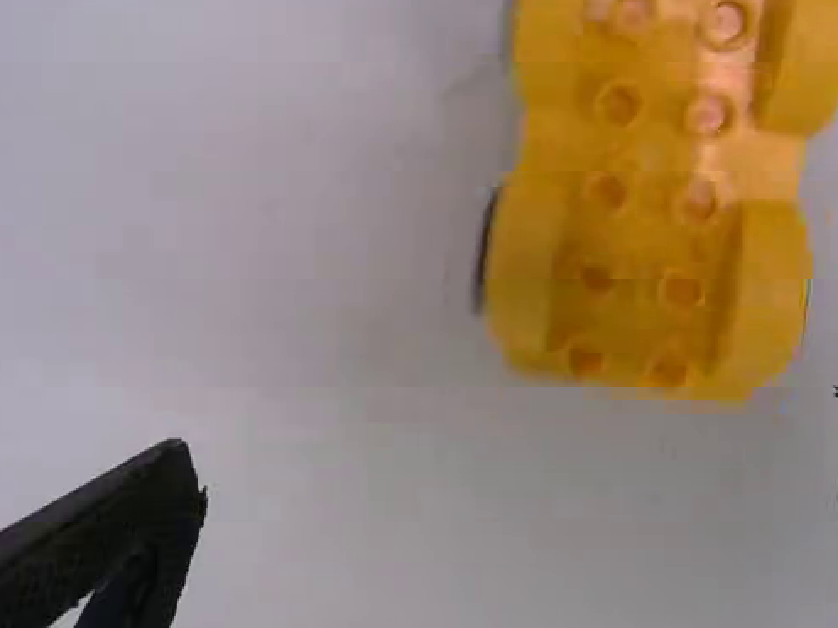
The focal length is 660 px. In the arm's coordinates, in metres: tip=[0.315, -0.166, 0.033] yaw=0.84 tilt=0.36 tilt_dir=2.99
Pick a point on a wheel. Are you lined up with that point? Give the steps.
Wheel: at (815, 22)
Spot straight below the gripper: (553, 387)
Gap right in the image ≈ 0.043 m
Gap up in the image ≈ 0.066 m
Image right, in the arm's axes = (cos(yaw), sin(yaw)) = (cos(0.84), sin(0.84)) = (0.667, 0.745)
Image up, in the arm's axes = (-sin(yaw), cos(yaw)) = (-0.745, 0.667)
Move = gap right × image right + gap up × image up = 0.043 × (0.667, 0.745) + 0.066 × (-0.745, 0.667) = (-0.020, 0.076) m
Goal = tip + move = (0.315, -0.166) + (-0.020, 0.076) = (0.295, -0.090) m
Length of the move = √((-0.020)² + 0.076²) = 0.079 m
Lined up (within 0.02 m)? 0.079 ≥ 0.02, so no
